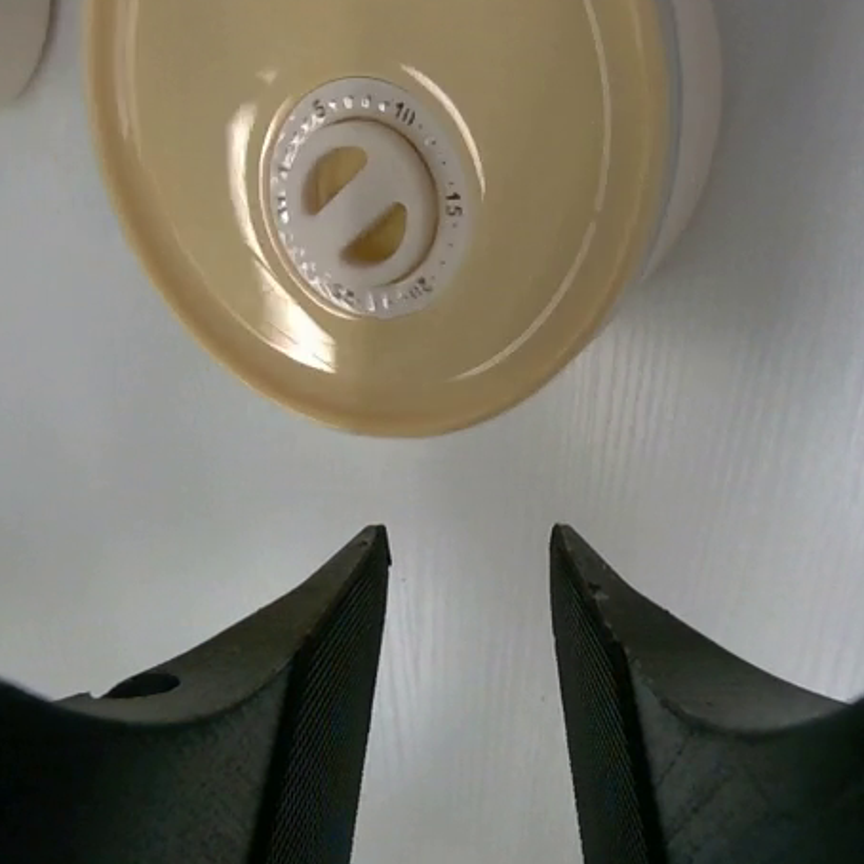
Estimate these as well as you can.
The side-to-side move that centers the gripper on the tan lid at pixel (231, 80) is 43 millimeters to the left.
To be level with the tan lid at pixel (231, 80), the gripper must still advance 59 millimeters.
